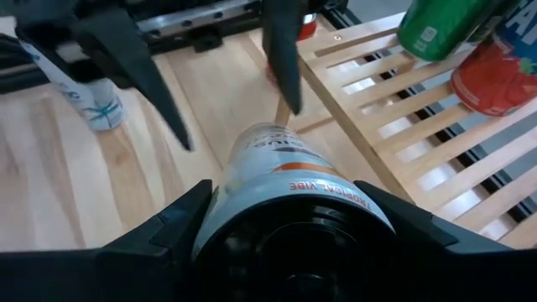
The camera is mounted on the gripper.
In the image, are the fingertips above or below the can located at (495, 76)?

below

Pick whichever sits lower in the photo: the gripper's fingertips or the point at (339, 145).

the gripper's fingertips

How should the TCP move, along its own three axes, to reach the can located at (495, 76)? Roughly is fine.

18 centimetres to the right, 3 centimetres up and 14 centimetres forward

